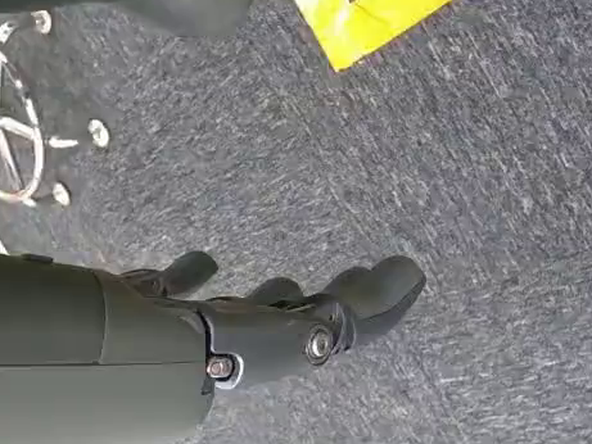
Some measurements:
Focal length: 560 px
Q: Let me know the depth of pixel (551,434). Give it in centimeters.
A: 70.9
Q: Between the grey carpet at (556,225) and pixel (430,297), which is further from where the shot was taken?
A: pixel (430,297)
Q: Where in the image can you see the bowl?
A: Not in view
